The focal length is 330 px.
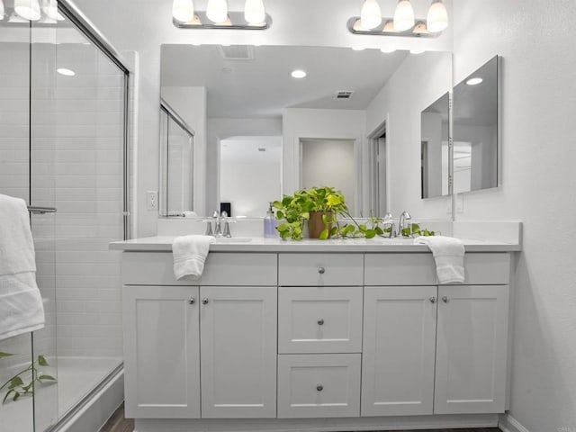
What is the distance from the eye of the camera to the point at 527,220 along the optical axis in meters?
1.35

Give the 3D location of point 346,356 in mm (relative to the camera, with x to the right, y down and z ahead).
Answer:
(241, 585, 1369)

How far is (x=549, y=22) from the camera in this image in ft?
4.09

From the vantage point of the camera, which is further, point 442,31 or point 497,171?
point 442,31

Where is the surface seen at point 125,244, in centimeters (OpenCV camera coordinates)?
(-65, 11, 132)

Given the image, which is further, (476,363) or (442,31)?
(442,31)

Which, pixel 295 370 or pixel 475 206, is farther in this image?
pixel 475 206

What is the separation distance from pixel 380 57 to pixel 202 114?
1065 millimetres

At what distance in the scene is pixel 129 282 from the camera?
52.7 inches

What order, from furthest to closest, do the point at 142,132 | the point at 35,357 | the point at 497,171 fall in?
the point at 142,132 > the point at 497,171 > the point at 35,357

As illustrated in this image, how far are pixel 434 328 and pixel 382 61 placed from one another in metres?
1.45

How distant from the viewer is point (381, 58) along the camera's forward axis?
74.2 inches

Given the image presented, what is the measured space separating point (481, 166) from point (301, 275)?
1.06 meters

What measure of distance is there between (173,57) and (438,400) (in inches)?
84.6

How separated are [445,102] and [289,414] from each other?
71.6 inches

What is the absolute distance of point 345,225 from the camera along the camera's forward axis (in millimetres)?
1896

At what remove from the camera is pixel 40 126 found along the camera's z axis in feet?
4.14

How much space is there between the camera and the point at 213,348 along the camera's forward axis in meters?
1.35

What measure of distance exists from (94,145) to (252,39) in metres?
1.03

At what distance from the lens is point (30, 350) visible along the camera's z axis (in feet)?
3.85

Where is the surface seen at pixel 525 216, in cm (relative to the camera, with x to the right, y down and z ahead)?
(98, 0, 137)

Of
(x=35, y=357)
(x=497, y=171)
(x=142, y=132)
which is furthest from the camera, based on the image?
(x=142, y=132)

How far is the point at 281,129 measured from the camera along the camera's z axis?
6.21ft
